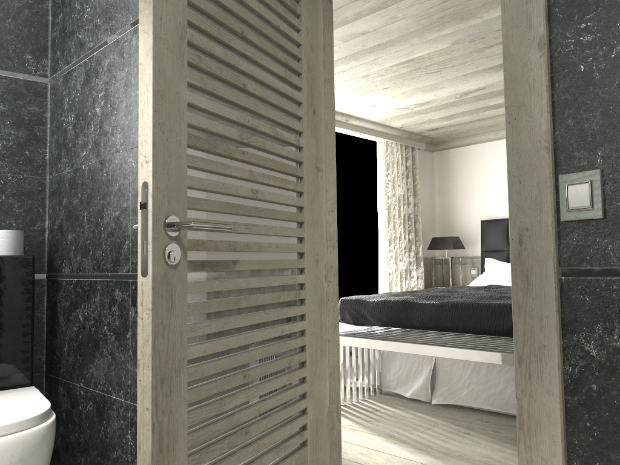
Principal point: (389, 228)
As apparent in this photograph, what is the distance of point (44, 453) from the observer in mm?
2100

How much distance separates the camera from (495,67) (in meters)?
4.67

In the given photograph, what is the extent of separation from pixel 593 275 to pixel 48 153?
3.02 metres

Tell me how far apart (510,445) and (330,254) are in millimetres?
1649

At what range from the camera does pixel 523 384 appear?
154 centimetres

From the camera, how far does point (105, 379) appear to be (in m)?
2.44

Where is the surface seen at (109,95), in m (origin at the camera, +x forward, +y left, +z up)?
(2.50, 1.32, 0.63)

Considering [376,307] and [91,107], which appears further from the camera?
[376,307]

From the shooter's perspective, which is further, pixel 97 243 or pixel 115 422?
pixel 97 243

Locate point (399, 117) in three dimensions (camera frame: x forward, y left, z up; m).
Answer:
(6.21, -0.13, 1.31)

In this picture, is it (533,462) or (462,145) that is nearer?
(533,462)

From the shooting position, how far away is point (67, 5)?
2.90m

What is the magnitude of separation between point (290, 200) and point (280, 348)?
597mm

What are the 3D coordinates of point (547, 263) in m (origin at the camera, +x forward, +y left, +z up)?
(1.49, -0.45, -0.10)

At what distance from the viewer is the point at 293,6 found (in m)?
2.29

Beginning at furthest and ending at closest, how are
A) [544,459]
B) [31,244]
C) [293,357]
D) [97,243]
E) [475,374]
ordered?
1. [475,374]
2. [31,244]
3. [97,243]
4. [293,357]
5. [544,459]

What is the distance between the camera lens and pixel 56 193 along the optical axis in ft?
9.59

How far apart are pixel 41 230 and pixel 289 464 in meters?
2.02

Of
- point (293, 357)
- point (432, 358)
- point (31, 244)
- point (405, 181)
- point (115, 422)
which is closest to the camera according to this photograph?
point (293, 357)

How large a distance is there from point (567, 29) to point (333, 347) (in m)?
1.70

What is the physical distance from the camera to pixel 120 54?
2.45m

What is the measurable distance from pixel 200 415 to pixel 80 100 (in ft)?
6.41

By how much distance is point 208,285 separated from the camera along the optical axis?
5.55 feet
